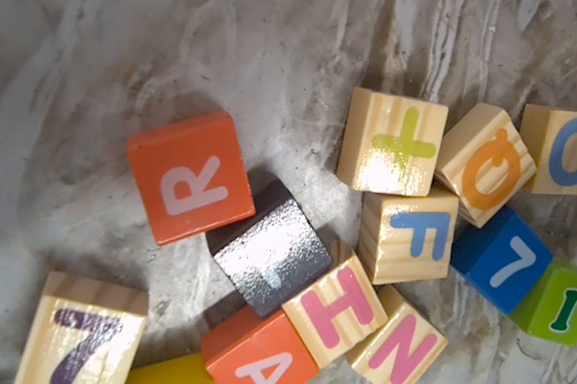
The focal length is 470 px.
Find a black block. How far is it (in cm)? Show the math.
Pixel: (268, 250)
Opposite edges: (230, 279), (307, 220)
Size in the image = sqrt((307 - 230)**2 + (279 - 220)**2) = 97 px
Actual size ~ 2.9 cm
Distance = focal length * actual size / size in the image = 470 * 2.9 / 97 = 14.1 cm
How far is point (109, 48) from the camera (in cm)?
13.2
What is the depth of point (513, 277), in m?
0.181
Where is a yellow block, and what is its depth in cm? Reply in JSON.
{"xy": [175, 383], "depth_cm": 14.9}
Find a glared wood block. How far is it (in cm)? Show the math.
Pixel: (87, 331)
Opposite edges: (31, 328), (132, 358)
Size in the image = sqrt((132 - 31)**2 + (358 - 328)**2) = 105 px
Actual size ~ 2.9 cm
Distance = focal length * actual size / size in the image = 470 * 2.9 / 105 = 13.0 cm
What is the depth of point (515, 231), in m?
0.176
